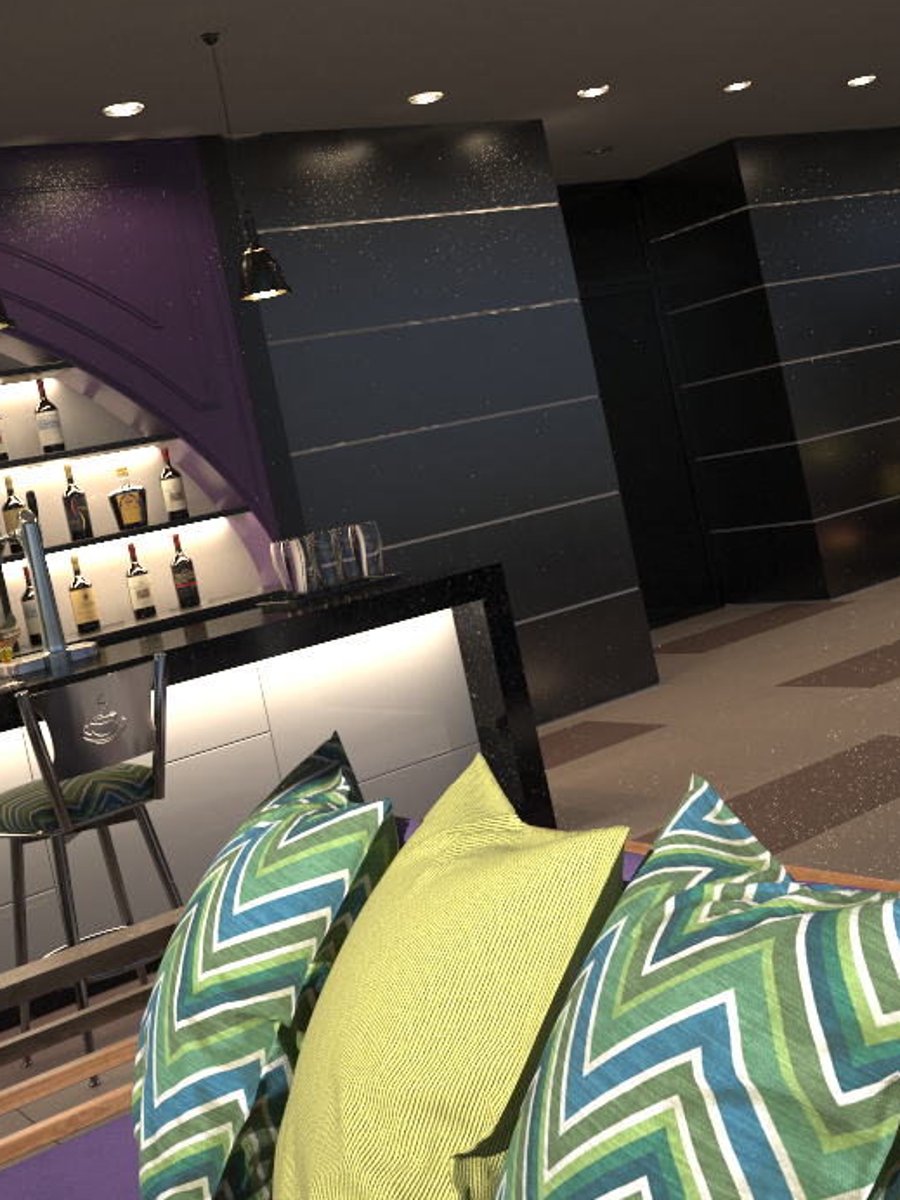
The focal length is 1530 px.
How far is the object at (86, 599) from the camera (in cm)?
586.3
